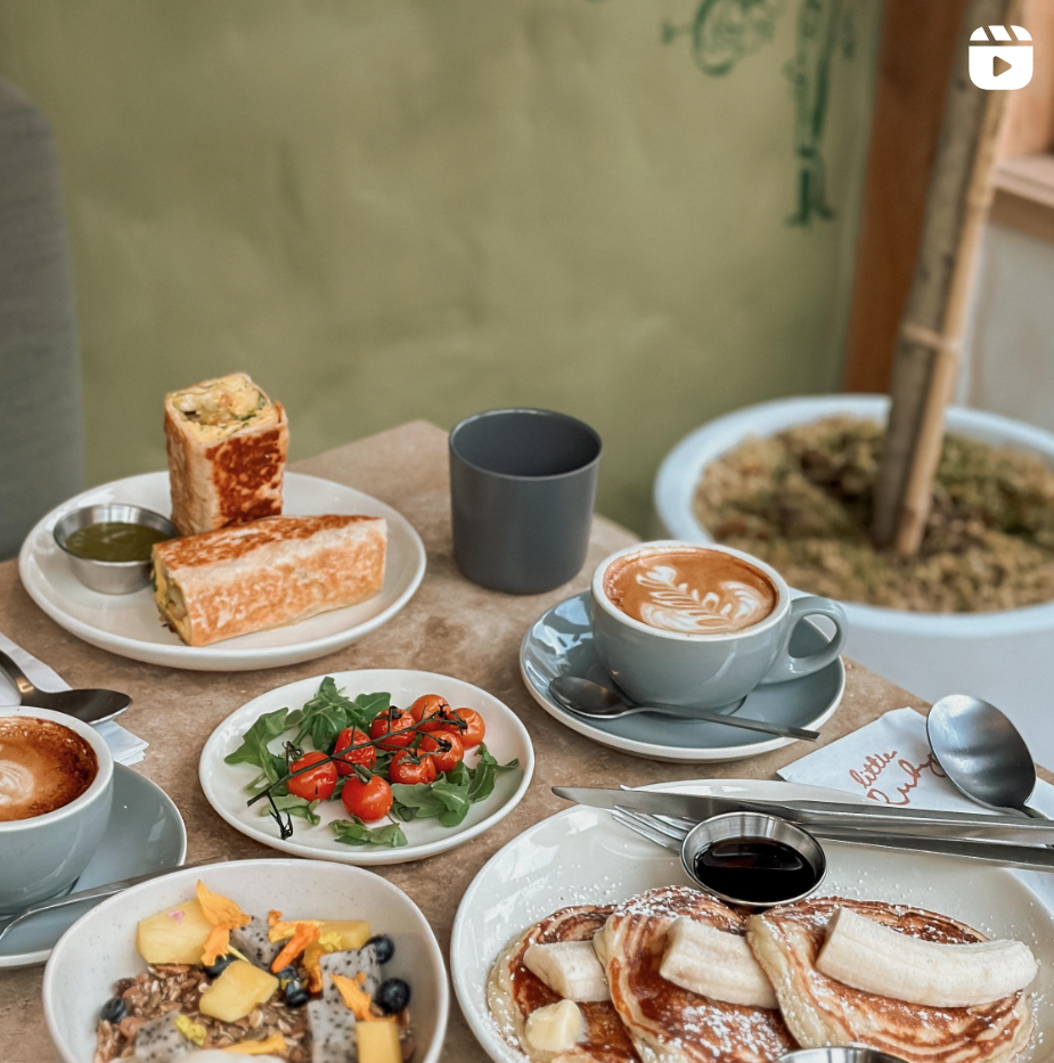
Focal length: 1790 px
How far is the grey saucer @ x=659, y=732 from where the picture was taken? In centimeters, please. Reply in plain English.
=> Seen from the camera, the grey saucer @ x=659, y=732 lies at a depth of 85.6 cm.
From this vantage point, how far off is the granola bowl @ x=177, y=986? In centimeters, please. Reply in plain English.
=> The granola bowl @ x=177, y=986 sits 70.2 cm from the camera.
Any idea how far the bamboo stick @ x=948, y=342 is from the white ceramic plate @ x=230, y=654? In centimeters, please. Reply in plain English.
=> The distance from the bamboo stick @ x=948, y=342 to the white ceramic plate @ x=230, y=654 is 79.4 cm.
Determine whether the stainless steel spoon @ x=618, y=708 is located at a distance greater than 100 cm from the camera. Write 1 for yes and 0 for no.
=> 0
